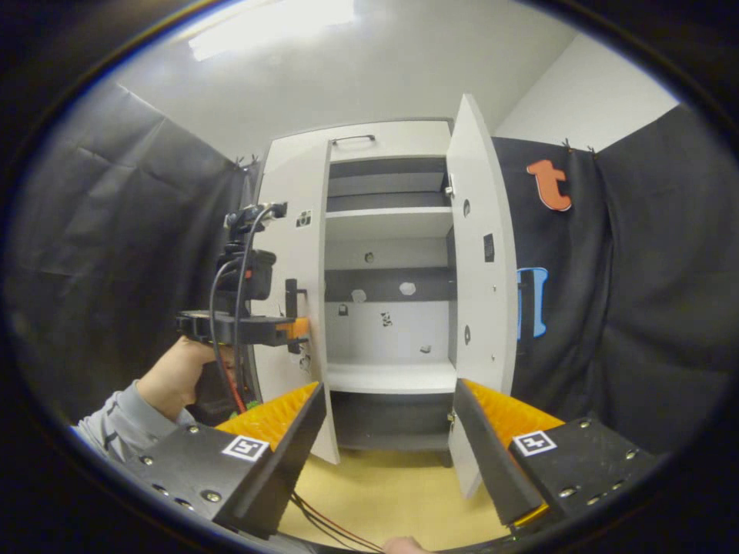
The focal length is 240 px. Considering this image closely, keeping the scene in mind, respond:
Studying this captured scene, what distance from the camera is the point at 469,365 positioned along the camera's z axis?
307mm

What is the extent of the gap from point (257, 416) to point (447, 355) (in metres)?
0.613

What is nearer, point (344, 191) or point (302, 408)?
point (302, 408)

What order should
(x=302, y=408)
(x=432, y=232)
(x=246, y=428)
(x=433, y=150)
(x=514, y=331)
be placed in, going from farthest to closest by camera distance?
(x=432, y=232)
(x=433, y=150)
(x=514, y=331)
(x=302, y=408)
(x=246, y=428)

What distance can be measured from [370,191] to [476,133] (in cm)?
44.8

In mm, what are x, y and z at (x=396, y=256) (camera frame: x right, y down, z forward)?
(75, -66, 660)

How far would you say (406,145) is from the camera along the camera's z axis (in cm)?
41.8

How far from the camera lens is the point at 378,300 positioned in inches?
25.94

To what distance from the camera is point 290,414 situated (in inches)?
3.70

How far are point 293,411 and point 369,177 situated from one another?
0.571m

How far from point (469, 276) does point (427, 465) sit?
19.80 inches

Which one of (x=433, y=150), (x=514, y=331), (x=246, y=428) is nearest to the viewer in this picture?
(x=246, y=428)

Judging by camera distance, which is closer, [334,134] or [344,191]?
[334,134]

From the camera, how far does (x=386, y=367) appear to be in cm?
56.2

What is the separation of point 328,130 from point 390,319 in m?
0.611

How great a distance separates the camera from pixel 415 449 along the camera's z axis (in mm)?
354

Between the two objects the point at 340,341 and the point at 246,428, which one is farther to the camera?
the point at 340,341

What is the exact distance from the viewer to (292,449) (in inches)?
2.61

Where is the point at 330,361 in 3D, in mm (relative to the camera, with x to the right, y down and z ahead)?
(-116, 272, 627)

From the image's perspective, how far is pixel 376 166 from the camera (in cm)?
47.4

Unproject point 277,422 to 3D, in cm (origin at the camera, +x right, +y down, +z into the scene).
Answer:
(-4.7, 7.7, 8.3)

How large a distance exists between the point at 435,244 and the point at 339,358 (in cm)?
47.3

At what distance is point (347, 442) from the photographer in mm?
393
